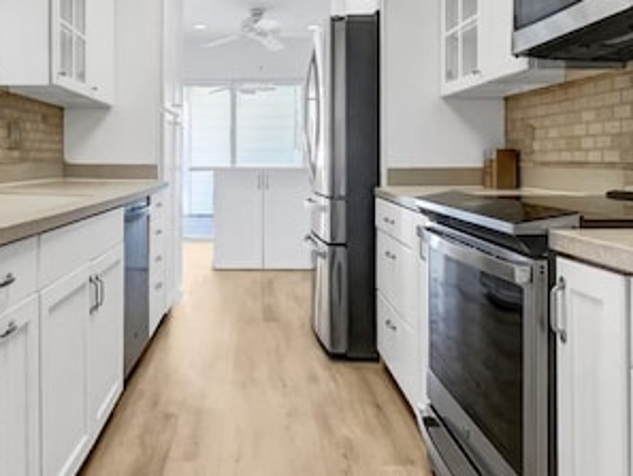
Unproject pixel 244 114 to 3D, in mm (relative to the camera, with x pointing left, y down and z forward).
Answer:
(1016, -1704, 8578)

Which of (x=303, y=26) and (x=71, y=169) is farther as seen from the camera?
(x=303, y=26)

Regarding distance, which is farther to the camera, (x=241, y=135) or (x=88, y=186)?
(x=241, y=135)

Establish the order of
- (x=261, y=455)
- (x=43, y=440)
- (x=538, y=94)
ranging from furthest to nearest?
1. (x=538, y=94)
2. (x=261, y=455)
3. (x=43, y=440)

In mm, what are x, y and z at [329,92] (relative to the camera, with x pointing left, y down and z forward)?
(-56, -793, 3445)

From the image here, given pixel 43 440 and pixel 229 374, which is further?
pixel 229 374

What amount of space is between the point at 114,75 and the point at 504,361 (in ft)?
10.5

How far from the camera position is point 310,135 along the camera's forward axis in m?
3.86

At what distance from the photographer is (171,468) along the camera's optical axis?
2206 mm

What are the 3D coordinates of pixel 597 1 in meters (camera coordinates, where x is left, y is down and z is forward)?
(-0.73, -0.63, 1.73)

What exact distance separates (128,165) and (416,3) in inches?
78.5

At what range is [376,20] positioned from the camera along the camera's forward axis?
3.41 m

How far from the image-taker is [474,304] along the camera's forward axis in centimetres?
179

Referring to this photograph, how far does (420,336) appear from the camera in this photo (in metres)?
2.51

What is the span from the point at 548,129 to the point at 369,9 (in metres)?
1.40

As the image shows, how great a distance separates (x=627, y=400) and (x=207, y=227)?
8229mm

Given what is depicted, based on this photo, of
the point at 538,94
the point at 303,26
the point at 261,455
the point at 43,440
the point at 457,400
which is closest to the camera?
the point at 43,440

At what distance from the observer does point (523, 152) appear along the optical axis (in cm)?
326

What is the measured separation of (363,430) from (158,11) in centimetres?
288

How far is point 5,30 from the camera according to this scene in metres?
2.64

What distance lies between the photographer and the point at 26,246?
1.47 meters

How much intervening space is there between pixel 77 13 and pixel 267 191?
3.24 metres

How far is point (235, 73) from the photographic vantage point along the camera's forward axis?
8.38 m
